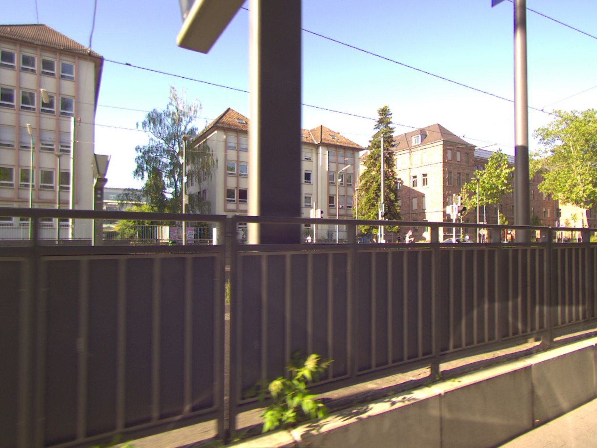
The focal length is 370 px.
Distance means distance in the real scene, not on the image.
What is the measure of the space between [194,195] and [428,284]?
43622 mm

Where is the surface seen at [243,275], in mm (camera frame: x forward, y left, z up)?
(11526, 1747, -1549)

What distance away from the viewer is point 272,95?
1.98m

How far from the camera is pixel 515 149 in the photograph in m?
3.24

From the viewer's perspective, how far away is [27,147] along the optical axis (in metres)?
31.4

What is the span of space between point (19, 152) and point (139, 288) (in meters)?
30.9

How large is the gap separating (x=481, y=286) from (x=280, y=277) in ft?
28.3

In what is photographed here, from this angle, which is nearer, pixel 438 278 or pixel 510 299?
pixel 438 278

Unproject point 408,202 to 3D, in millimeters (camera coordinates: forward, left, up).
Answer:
(65903, -19606, 3711)

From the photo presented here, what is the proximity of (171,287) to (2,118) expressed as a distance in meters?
32.4

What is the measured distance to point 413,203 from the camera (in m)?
65.1

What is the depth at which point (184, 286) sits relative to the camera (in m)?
9.29

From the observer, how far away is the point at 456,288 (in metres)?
2.54

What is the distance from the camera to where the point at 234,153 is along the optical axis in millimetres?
46426

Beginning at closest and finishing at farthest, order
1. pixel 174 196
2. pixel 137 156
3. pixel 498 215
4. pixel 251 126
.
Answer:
pixel 251 126 → pixel 174 196 → pixel 137 156 → pixel 498 215

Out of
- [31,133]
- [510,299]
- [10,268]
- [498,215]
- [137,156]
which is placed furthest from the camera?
[498,215]

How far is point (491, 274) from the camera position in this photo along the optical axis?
9.00 ft

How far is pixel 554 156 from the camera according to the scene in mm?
55548

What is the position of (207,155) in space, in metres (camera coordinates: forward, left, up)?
(39.20, 9.78, 7.01)

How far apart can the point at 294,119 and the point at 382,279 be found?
1021 mm

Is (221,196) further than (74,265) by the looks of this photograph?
Yes

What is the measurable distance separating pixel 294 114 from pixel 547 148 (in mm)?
60943

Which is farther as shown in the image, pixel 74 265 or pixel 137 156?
pixel 137 156
